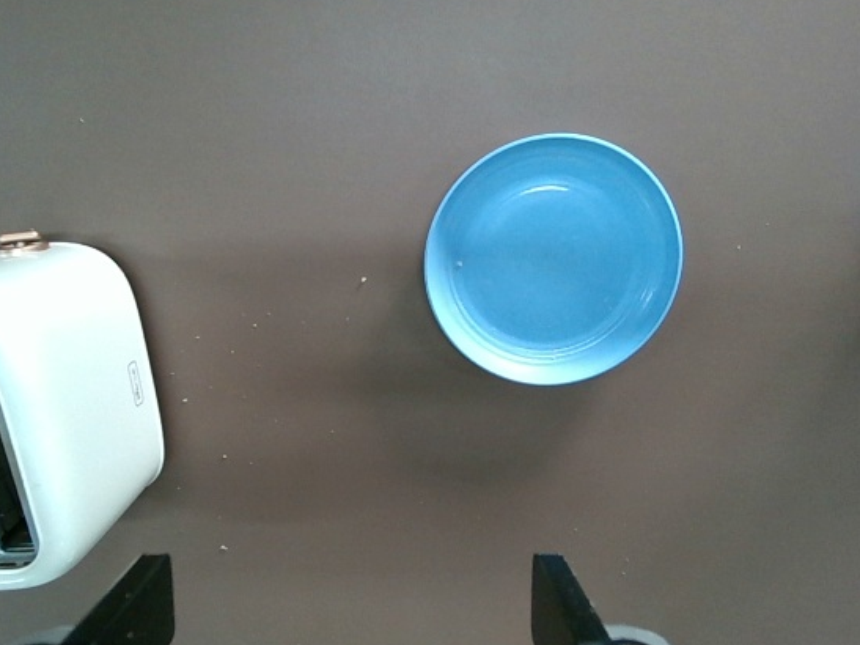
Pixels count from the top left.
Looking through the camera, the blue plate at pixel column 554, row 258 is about nineteen inches away.
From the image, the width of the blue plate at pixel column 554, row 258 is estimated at eight inches.
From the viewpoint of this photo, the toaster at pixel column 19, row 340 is fifteen inches away.
